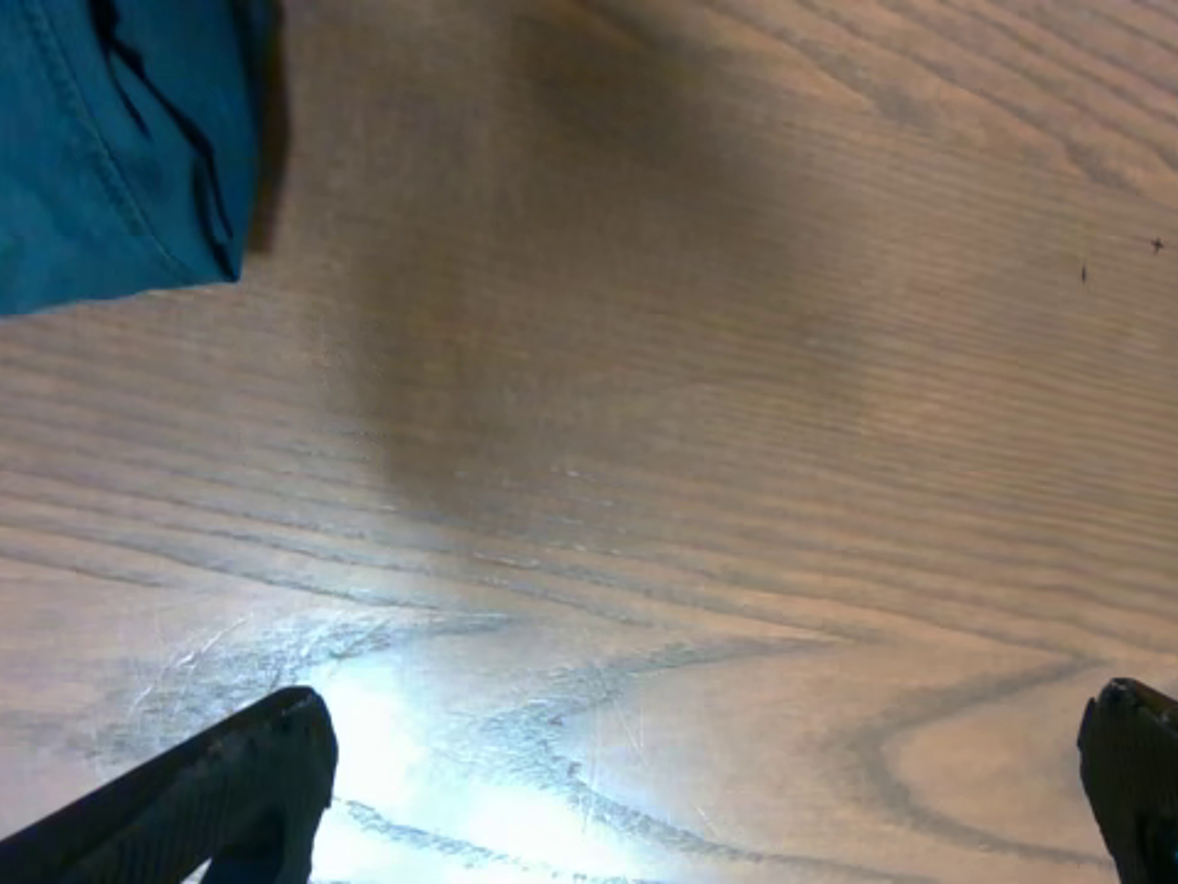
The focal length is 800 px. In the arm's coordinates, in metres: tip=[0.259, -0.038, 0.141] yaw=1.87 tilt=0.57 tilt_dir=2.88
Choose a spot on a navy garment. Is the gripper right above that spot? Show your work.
Navy garment: at (84, 94)
Where the gripper would land: (543, 563)
Offset right in the image: about -0.106 m
Offset up in the image: about 0.111 m
Image right, in the arm's axes = (cos(yaw), sin(yaw)) = (cos(1.87), sin(1.87)) = (-0.295, 0.956)
Image up, in the arm's axes = (-sin(yaw), cos(yaw)) = (-0.956, -0.295)
Move = offset right * image right + offset up * image up = -0.106 * (-0.295, 0.956) + 0.111 * (-0.956, -0.295) = (-0.075, -0.134) m
Target = tip + move = (0.259, -0.038) + (-0.075, -0.134) = (0.184, -0.172) m
Length of the move = sqrt((-0.075)^2 + (-0.134)^2) = 0.154 m
Lined up (within 0.02 m)? 0.154 >= 0.02, so no
